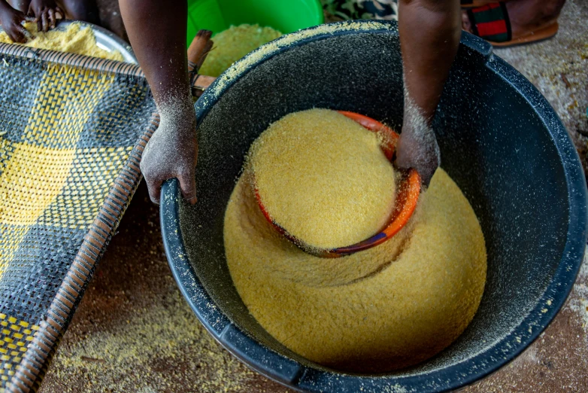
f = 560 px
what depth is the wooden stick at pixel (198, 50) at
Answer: 104.5 centimetres
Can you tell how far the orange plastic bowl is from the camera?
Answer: 88.5 centimetres
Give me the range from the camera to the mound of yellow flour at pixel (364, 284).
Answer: 87.4 centimetres
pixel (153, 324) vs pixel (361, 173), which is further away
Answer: Pixel (153, 324)
